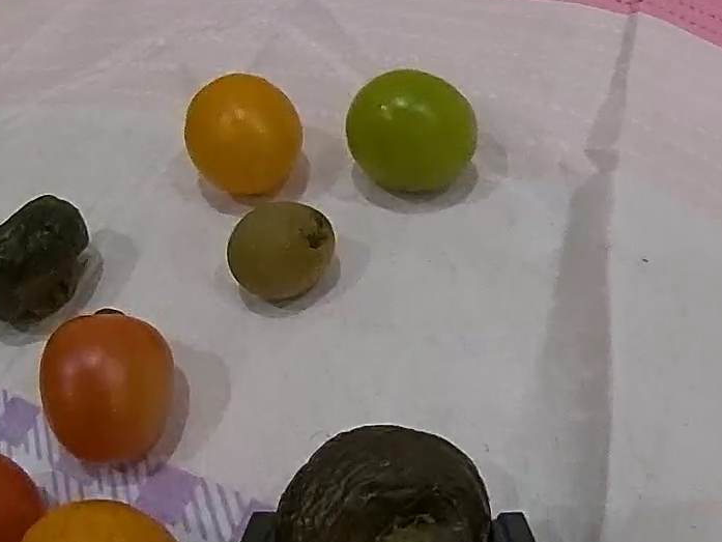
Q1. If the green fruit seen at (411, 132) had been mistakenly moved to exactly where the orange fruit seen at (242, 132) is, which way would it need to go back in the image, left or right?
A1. right

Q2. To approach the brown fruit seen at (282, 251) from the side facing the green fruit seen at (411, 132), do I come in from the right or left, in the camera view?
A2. right

